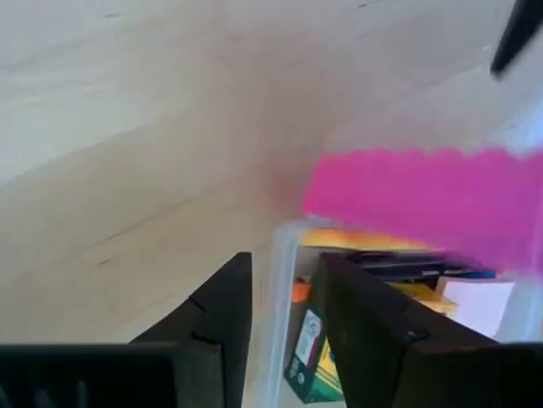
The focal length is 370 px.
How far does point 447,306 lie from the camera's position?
0.29 metres

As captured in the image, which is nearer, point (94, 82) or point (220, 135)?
point (94, 82)

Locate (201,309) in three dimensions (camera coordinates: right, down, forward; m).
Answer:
(-0.013, 0.020, 0.069)

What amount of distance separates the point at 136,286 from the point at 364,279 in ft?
0.49

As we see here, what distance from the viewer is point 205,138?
20.5cm

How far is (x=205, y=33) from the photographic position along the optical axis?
0.20 m

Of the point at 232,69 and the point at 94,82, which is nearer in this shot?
the point at 94,82

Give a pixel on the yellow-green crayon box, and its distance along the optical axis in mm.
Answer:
(311, 362), 226 mm

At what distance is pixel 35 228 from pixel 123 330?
0.07 meters

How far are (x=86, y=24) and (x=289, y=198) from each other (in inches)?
5.67

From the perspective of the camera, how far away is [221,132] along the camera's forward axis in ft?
0.68

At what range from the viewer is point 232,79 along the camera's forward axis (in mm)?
208

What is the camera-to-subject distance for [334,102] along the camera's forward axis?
236 mm

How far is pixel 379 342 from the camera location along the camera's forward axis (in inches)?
2.54

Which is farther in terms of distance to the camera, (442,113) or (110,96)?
(442,113)

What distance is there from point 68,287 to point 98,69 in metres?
0.11

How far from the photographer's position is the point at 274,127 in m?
0.22

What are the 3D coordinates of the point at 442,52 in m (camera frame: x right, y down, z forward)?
(0.121, -0.107, 0.266)
